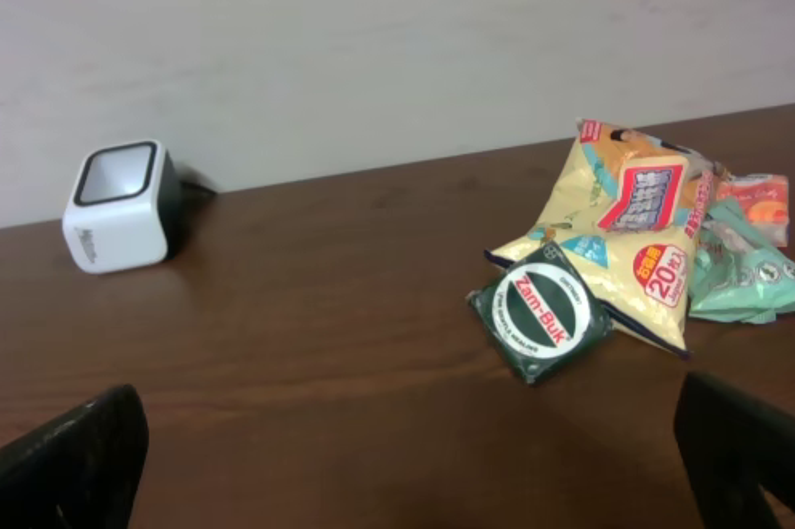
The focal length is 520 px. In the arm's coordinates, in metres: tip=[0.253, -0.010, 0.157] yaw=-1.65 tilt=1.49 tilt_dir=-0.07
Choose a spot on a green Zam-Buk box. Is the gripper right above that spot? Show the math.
Green Zam-Buk box: at (542, 318)
Spot straight below the gripper: below the image
Offset right in the image ≈ 0.066 m
Offset up in the image ≈ 0.179 m
Image right, in the arm's axes = (cos(yaw), sin(yaw)) = (cos(-1.65), sin(-1.65)) = (-0.079, -0.997)
Image up, in the arm's axes = (-sin(yaw), cos(yaw)) = (0.997, -0.079)
Move = offset right × image right + offset up × image up = 0.066 × (-0.079, -0.997) + 0.179 × (0.997, -0.079) = (0.173, -0.080) m
Target = tip + move = (0.253, -0.010) + (0.173, -0.080) = (0.426, -0.090) m
Length of the move = √(0.173² + (-0.080)²) = 0.191 m
Lined up (within 0.02 m)? 0.191 ≥ 0.02, so no
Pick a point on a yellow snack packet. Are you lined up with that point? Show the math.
Yellow snack packet: at (630, 225)
Spot straight below the gripper: below the image
Offset right in the image ≈ 0.145 m
Offset up in the image ≈ 0.256 m
Image right, in the arm's axes = (cos(yaw), sin(yaw)) = (cos(-1.65), sin(-1.65)) = (-0.079, -0.997)
Image up, in the arm's axes = (-sin(yaw), cos(yaw)) = (0.997, -0.079)
Move = offset right × image right + offset up × image up = 0.145 × (-0.079, -0.997) + 0.256 × (0.997, -0.079) = (0.244, -0.165) m
Target = tip + move = (0.253, -0.010) + (0.244, -0.165) = (0.497, -0.175) m
Length of the move = √(0.244² + (-0.165)²) = 0.295 m
Lined up (within 0.02 m)? 0.295 ≥ 0.02, so no
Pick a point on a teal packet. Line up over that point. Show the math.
Teal packet: at (750, 281)
Spot straight below the gripper: below the image
Offset right in the image ≈ 0.203 m
Offset up in the image ≈ 0.207 m
Image right, in the arm's axes = (cos(yaw), sin(yaw)) = (cos(-1.65), sin(-1.65)) = (-0.079, -0.997)
Image up, in the arm's axes = (-sin(yaw), cos(yaw)) = (0.997, -0.079)
Move = offset right × image right + offset up × image up = 0.203 × (-0.079, -0.997) + 0.207 × (0.997, -0.079) = (0.190, -0.219) m
Target = tip + move = (0.253, -0.010) + (0.190, -0.219) = (0.443, -0.229) m
Length of the move = √(0.190² + (-0.219)²) = 0.290 m
Lined up before moving (within 0.02 m)? 0.290 ≥ 0.02, so no
